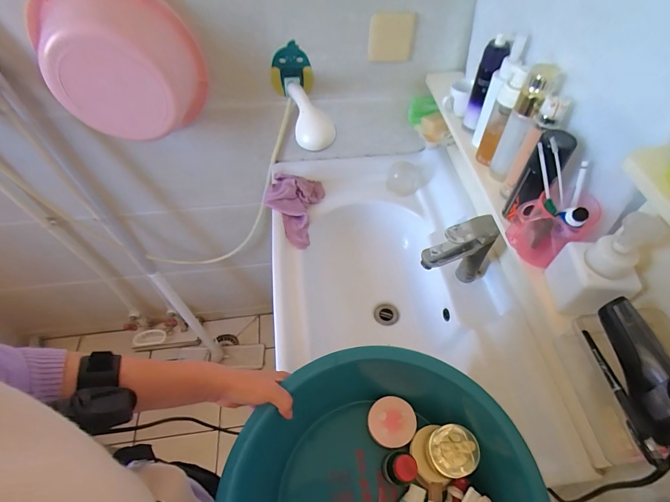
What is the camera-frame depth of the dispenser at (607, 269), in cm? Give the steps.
Edges: (549, 289), (669, 230)
True size across the view ~ 15.3 cm
Size in the image = sqrt((669 - 549)**2 + (289 - 230)**2) = 134 px
Focal length ~ 340 px
Distance from the camera = focal length * true size / size in the image = 340 * 15.3 / 134 = 38.8 cm
